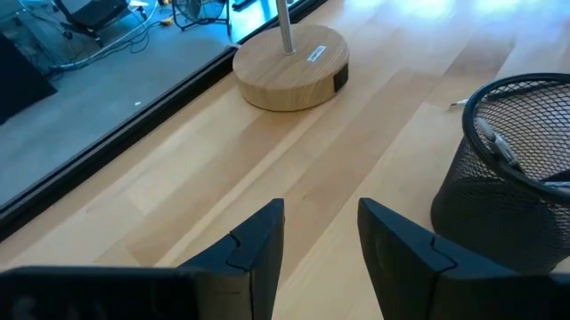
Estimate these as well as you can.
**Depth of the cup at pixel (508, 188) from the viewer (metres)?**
0.141 m

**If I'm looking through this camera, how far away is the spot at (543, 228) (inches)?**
5.9 in

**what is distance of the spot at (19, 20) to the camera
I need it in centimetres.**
255.1 cm

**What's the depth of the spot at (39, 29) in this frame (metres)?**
2.755 m

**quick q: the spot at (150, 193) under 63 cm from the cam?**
Yes

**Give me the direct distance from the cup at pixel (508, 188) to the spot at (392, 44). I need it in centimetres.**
30.6 cm

